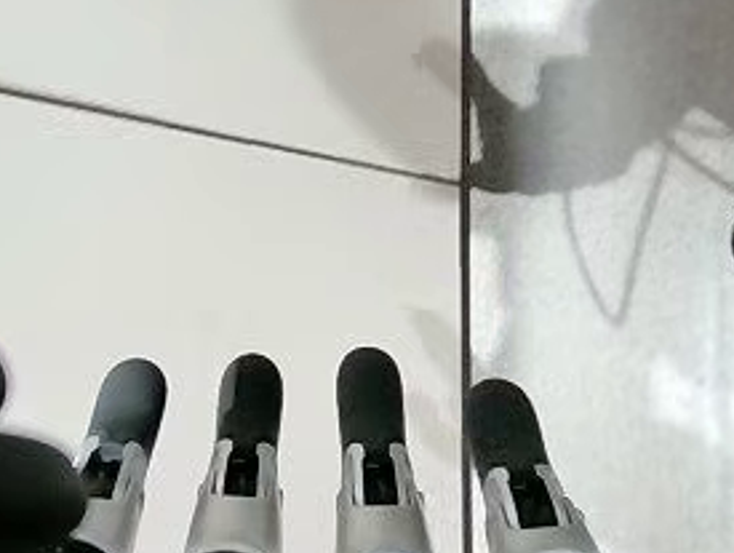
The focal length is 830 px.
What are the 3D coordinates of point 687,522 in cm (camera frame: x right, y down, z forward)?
(21.1, 16.3, 61.3)

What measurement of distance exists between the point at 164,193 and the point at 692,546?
0.472 m

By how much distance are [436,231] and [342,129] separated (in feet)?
0.471

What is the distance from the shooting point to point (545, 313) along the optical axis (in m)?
0.650

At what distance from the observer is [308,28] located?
15.55 inches

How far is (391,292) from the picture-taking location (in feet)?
1.635

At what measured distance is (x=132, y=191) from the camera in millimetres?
287

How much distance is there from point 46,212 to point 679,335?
1.572ft

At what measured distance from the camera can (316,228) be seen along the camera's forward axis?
0.411m

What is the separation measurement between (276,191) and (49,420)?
155 millimetres

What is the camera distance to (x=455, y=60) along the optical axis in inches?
22.72

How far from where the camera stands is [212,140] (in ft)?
1.078

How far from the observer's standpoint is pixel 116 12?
0.900ft

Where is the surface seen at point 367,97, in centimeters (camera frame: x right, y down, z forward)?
(0.0, -9.8, 45.5)

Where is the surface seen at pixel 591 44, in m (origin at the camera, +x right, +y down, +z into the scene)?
(0.163, -0.171, 0.632)

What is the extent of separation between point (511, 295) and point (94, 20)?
452 mm

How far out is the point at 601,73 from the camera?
630mm

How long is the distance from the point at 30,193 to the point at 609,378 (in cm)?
48.3
